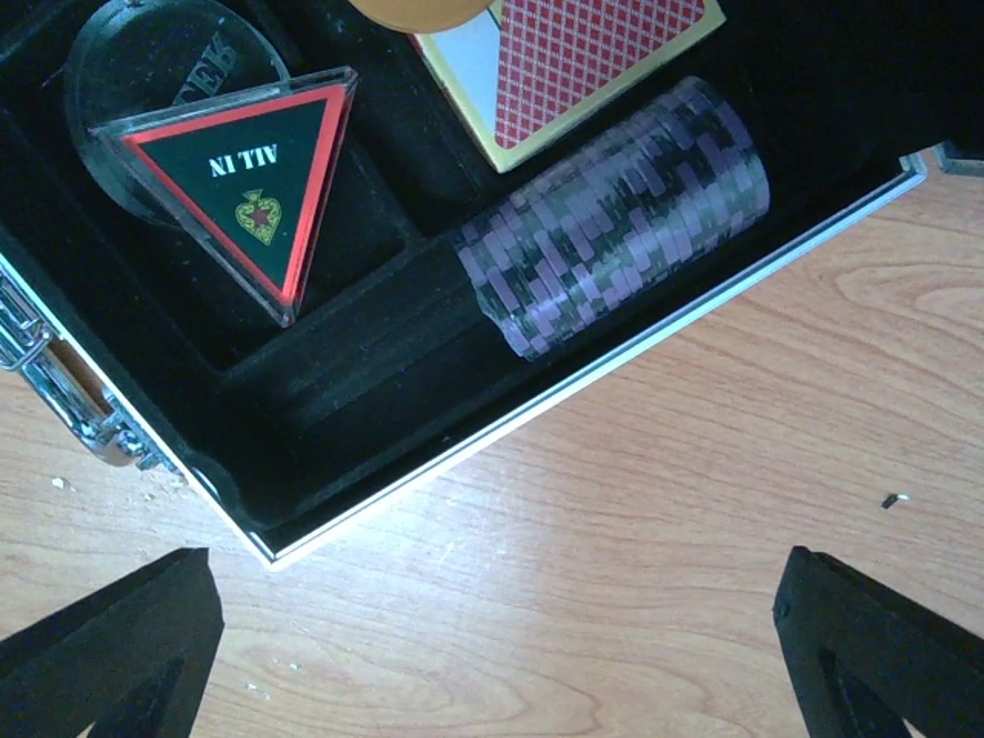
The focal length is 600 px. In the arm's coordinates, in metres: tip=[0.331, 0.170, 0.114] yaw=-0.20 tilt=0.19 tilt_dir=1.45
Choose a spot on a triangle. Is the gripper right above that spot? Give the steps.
Triangle: at (243, 168)
Going straight down, the gripper lands at: (505, 426)
Gap right in the picture ≈ -0.070 m
Gap up in the picture ≈ 0.067 m
Picture right, in the arm's axes = (cos(yaw), sin(yaw)) = (cos(-0.20), sin(-0.20)) = (0.980, -0.199)
Picture up, in the arm's axes = (-sin(yaw), cos(yaw)) = (0.199, 0.980)
Move = gap right × picture right + gap up × picture up = -0.070 × (0.980, -0.199) + 0.067 × (0.199, 0.980) = (-0.055, 0.080) m
Target = tip + move = (0.331, 0.170) + (-0.055, 0.080) = (0.276, 0.250) m
Length of the move = √((-0.055)² + 0.080²) = 0.097 m
Lined up (within 0.02 m)? 0.097 ≥ 0.02, so no
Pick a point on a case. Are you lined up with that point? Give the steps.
Case: at (295, 426)
Going straight down, the gripper lands at: (505, 426)
Gap right in the picture ≈ -0.068 m
Gap up in the picture ≈ -0.012 m
Picture right, in the arm's axes = (cos(yaw), sin(yaw)) = (cos(-0.20), sin(-0.20)) = (0.980, -0.199)
Picture up, in the arm's axes = (-sin(yaw), cos(yaw)) = (0.199, 0.980)
Move = gap right × picture right + gap up × picture up = -0.068 × (0.980, -0.199) + (-0.012) × (0.199, 0.980) = (-0.069, 0.002) m
Target = tip + move = (0.331, 0.170) + (-0.069, 0.002) = (0.262, 0.172) m
Length of the move = √((-0.069)² + 0.002²) = 0.069 m
Lined up (within 0.02 m)? 0.069 ≥ 0.02, so no
